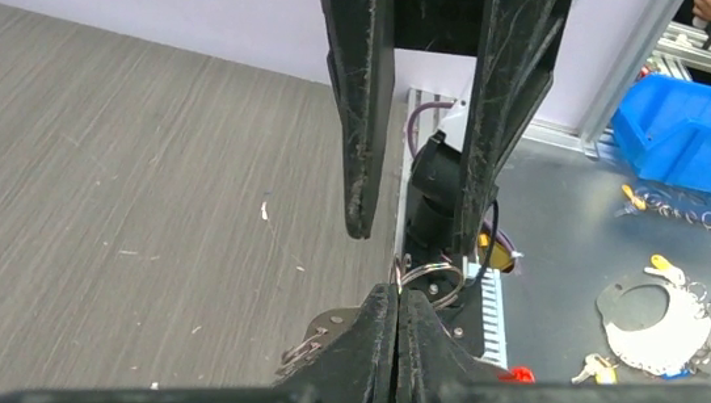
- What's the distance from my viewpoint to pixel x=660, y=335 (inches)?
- 24.5 in
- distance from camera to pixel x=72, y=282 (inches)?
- 21.6 in
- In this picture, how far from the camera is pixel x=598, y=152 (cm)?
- 87.5 cm
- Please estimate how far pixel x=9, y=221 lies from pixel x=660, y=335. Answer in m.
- 0.707 m
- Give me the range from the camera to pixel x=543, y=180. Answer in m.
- 0.796 m
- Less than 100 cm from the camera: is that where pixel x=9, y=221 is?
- yes
